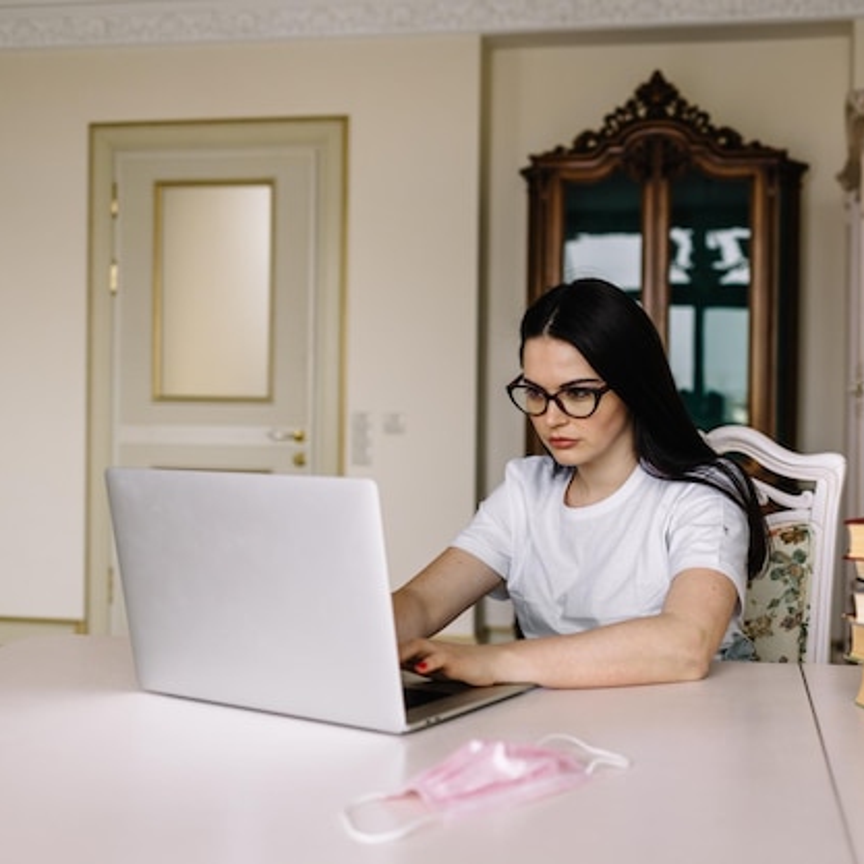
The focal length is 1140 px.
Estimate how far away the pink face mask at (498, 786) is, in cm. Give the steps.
Opposite edges: (346, 833), (618, 753)
Physical size ≈ 21.0 cm
Size in the image = √((618 − 346)² + (833 − 753)²) = 284 px
Distance from the camera = focal length × physical size / size in the image = 1140 × 21.0 / 284 = 84.3 cm
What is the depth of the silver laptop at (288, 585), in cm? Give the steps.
Opposite edges: (136, 669), (525, 688)
Physical size ≈ 36.4 cm
Size in the image = √((525 − 136)² + (688 − 669)²) = 389 px
Distance from the camera = focal length × physical size / size in the image = 1140 × 36.4 / 389 = 106.7 cm
